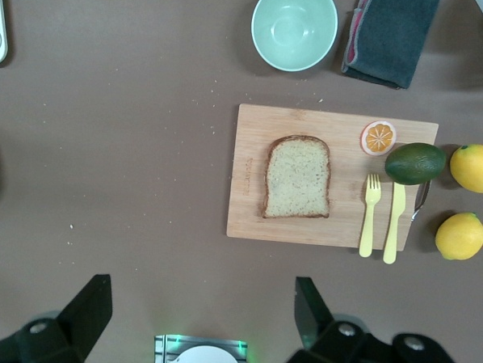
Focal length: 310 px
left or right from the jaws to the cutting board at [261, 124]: right
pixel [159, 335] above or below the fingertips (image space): below
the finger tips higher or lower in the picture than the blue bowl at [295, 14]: lower
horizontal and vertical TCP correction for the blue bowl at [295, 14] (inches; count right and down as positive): (4.6, -10.1)
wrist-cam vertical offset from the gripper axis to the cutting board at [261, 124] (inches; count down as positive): -3.7
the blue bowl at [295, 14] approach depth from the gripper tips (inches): 13.1
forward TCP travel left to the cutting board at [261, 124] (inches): 14.3
